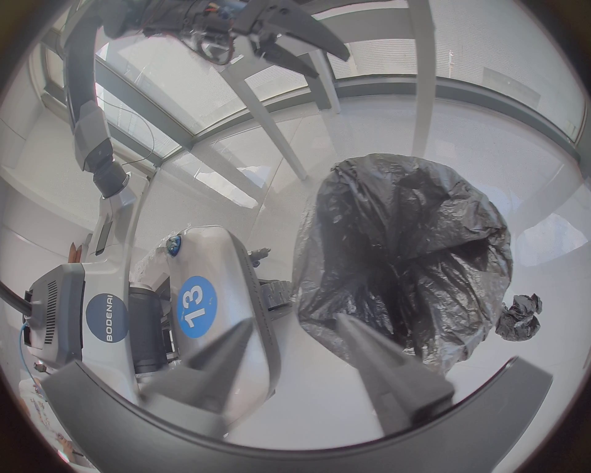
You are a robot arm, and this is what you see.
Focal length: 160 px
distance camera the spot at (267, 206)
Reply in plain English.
The camera's distance to the spot at (267, 206) comes out to 54.3 cm.

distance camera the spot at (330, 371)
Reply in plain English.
The camera's distance to the spot at (330, 371) comes out to 29.3 cm.

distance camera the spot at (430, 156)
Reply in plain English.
The camera's distance to the spot at (430, 156) comes out to 32.5 cm.

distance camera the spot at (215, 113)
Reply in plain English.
The camera's distance to the spot at (215, 113) comes out to 90.6 cm.

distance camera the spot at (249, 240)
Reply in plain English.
The camera's distance to the spot at (249, 240) comes out to 53.8 cm.

